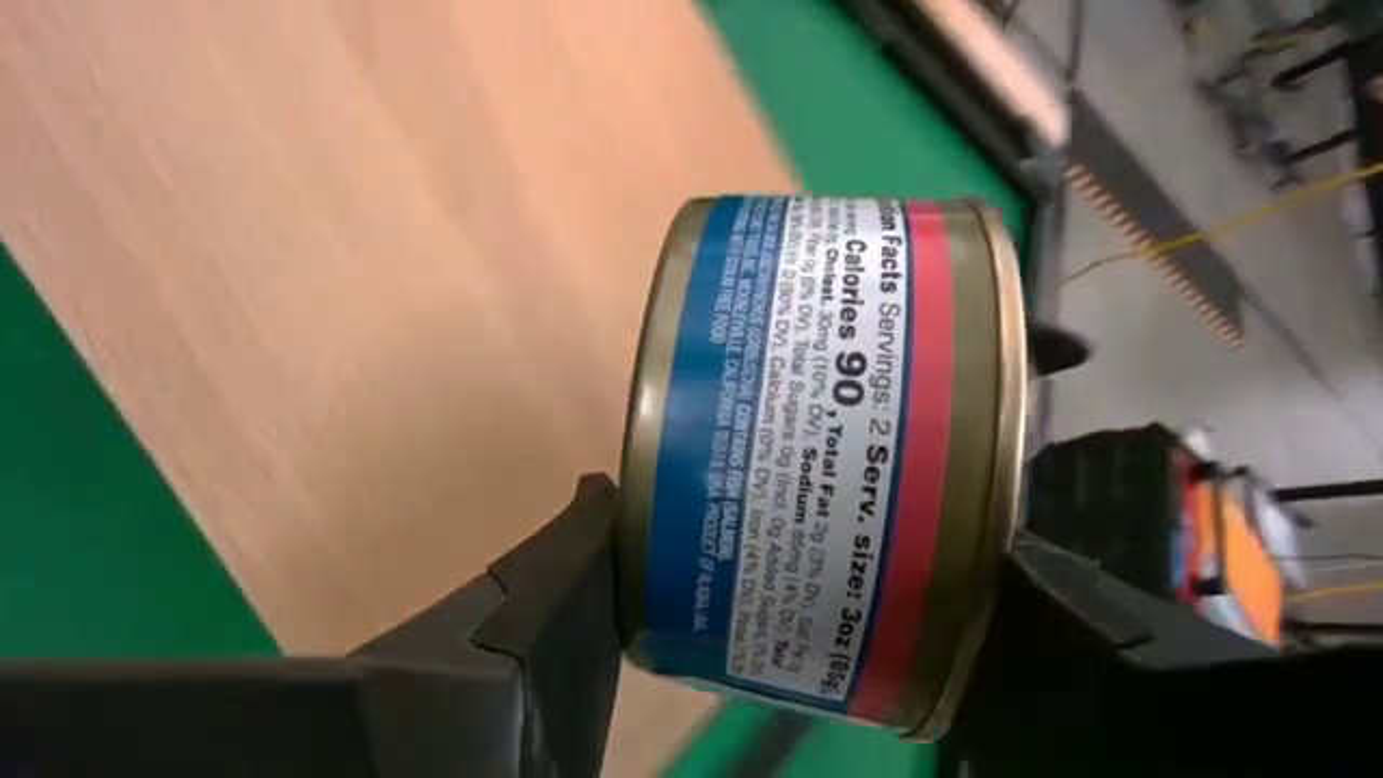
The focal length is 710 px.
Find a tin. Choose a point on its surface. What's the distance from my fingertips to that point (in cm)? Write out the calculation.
Where the fingertips would meet: at (766, 513), depth ~ 10.9 cm
Tin: at (811, 433), depth ~ 8.0 cm
Ahead = object depth - fingertip depth = 8.0 - 10.9 = -2.9 cm
Right of the fingertips ~ 0.2 cm
Down from the fingertips ~ -1.4 cm
Total distance = sqrt(ahead**2 + right**2 + down**2) = sqrt((-2.9)**2 + 0.2**2 + (-1.4)**2) = 3.2 cm
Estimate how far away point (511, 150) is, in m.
0.18
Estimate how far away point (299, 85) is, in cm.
15.5
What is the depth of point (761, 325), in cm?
8.4
